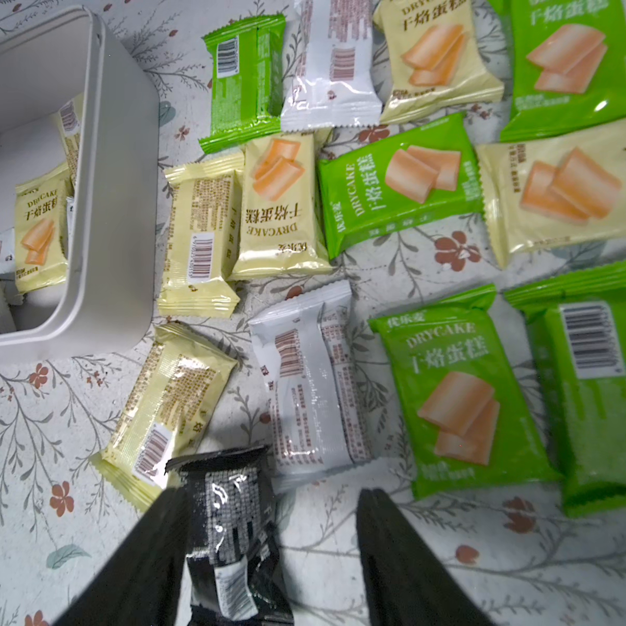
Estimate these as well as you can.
how far sideways is the black packet from the tool tip
(in cm) Left: 1.7 cm.
how far in front of the tool tip is the black packet, along the approach
(in cm) 2.0 cm.
In the camera's picture, would you move the gripper up or down to point at the black packet? Down.
